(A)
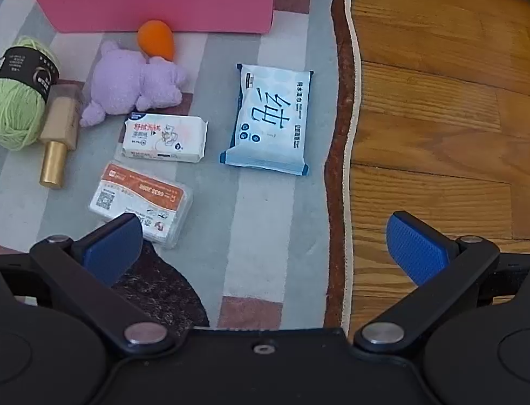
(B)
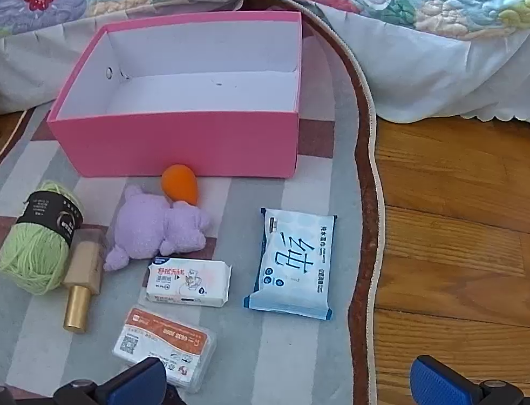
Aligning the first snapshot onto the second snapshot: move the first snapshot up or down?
Down
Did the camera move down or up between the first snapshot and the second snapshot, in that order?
Up
